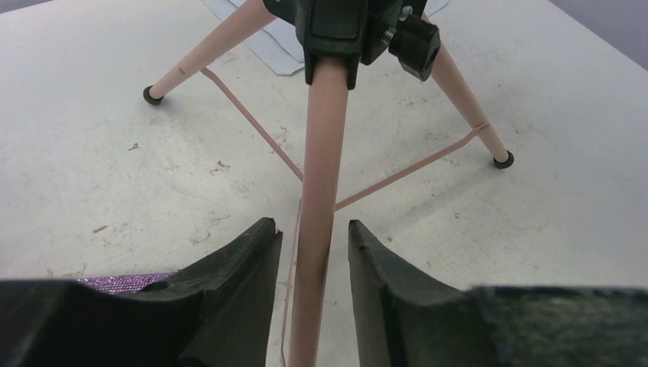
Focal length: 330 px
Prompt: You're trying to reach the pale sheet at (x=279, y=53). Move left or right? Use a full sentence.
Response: Compared with the jaws, the pale sheet at (x=279, y=53) is off to the left.

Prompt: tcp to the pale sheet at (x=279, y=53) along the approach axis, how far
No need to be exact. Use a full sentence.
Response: The forward distance from the fingertips along the gripper's pointing direction to the pale sheet at (x=279, y=53) is 13 in.

